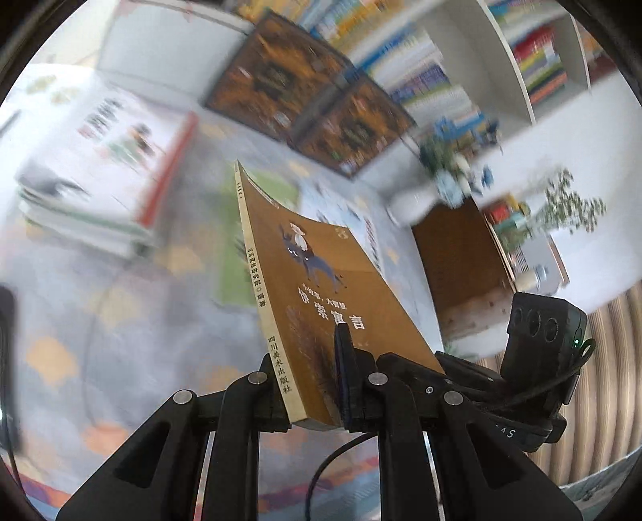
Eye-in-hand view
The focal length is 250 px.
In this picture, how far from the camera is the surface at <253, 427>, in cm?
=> ~6.2 cm
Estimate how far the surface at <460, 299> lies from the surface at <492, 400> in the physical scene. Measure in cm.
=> ~54.5 cm
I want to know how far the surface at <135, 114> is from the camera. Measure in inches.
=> ~7.3 in
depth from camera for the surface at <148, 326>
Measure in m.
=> ~0.188 m
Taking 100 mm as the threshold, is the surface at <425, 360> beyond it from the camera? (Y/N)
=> Y
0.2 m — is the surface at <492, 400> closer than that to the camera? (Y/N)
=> Y
